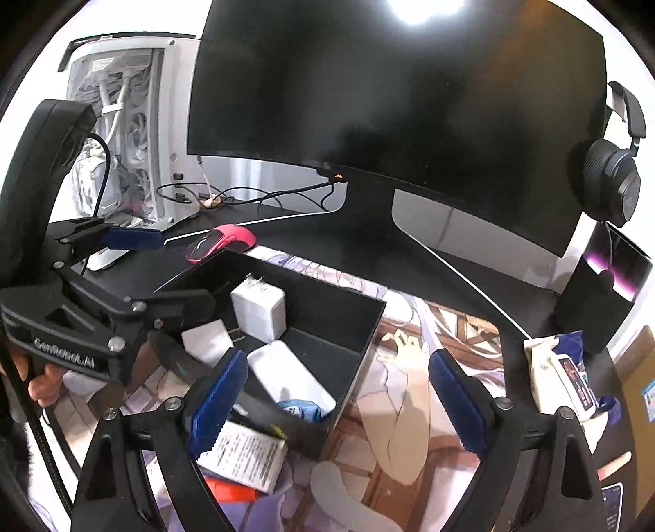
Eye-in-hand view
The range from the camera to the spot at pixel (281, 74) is 23.5 cm.
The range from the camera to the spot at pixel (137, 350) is 7.6 cm.
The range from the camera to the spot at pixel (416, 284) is 35.6 cm.
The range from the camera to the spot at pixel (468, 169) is 22.8 cm.
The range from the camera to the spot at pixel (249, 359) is 20.8 cm.
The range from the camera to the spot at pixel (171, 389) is 17.5 cm.
